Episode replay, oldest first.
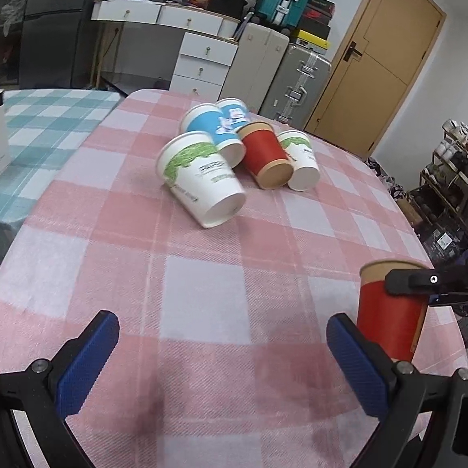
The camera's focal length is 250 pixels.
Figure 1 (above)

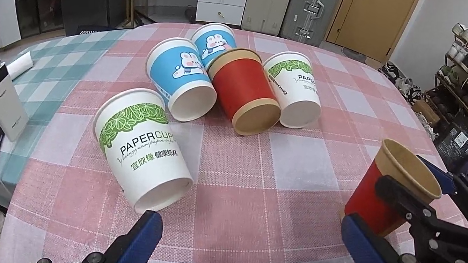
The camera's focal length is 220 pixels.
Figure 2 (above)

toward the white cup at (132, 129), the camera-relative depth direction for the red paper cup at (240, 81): closer
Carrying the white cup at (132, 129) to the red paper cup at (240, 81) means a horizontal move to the right in the frame.
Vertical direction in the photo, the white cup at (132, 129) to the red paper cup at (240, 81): up.
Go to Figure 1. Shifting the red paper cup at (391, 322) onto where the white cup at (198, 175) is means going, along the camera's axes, 14.8 cm to the left, 12.2 cm up and 8.6 cm forward.
